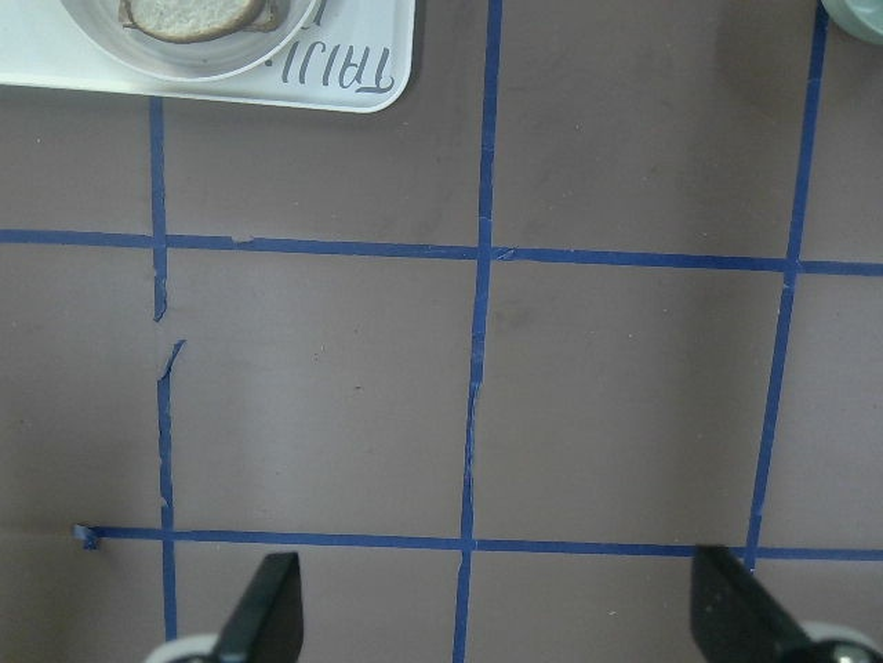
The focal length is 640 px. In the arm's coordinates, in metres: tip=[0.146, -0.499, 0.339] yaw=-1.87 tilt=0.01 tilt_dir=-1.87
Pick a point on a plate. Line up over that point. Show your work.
Plate: at (228, 55)
Going straight down, the gripper lands at: (455, 357)
Offset right in the picture ≈ -0.158 m
Offset up in the picture ≈ 0.223 m
Picture right, in the arm's axes = (cos(yaw), sin(yaw)) = (cos(-1.87), sin(-1.87)) = (-0.295, -0.956)
Picture up, in the arm's axes = (-sin(yaw), cos(yaw)) = (0.956, -0.295)
Move = offset right × picture right + offset up × picture up = -0.158 × (-0.295, -0.956) + 0.223 × (0.956, -0.295) = (0.260, 0.085) m
New position = tip + move = (0.146, -0.499) + (0.260, 0.085) = (0.406, -0.414) m
Length of the move = √(0.260² + 0.085²) = 0.274 m
Lined up already (within 0.02 m)? 0.274 ≥ 0.02, so no
